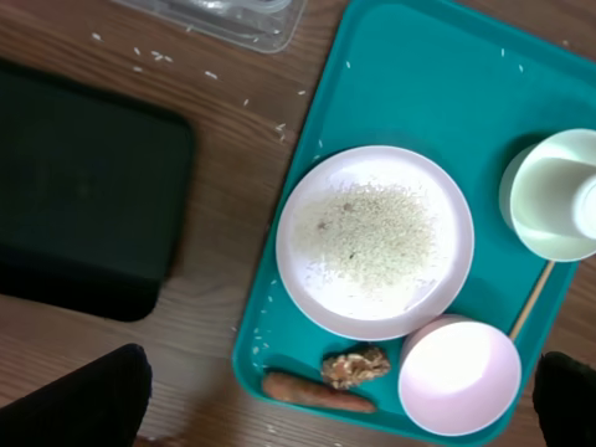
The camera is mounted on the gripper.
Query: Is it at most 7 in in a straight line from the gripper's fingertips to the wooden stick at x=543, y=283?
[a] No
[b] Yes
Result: [a] No
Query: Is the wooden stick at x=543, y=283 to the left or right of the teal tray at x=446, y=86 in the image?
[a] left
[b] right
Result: [b] right
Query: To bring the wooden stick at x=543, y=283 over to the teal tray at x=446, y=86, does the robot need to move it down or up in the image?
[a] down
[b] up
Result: [b] up
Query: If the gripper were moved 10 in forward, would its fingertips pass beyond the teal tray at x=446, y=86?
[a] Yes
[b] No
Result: [b] No
